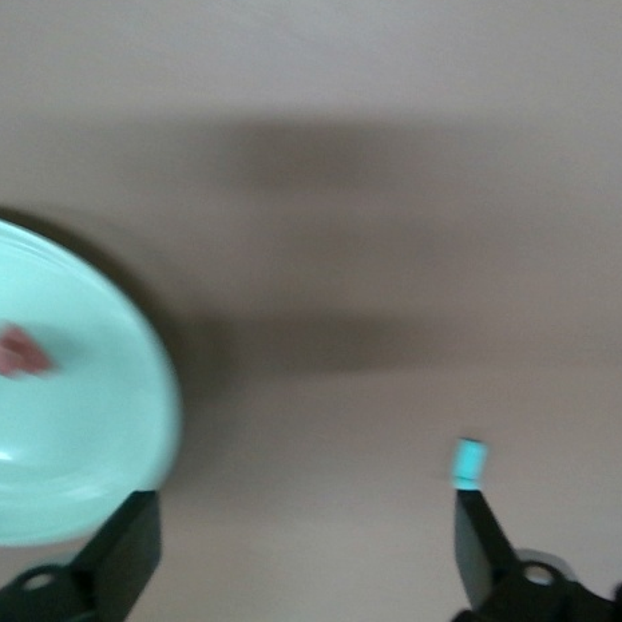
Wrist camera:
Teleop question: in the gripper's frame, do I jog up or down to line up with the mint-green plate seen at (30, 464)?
down

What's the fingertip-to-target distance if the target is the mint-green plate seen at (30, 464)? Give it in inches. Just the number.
8.7

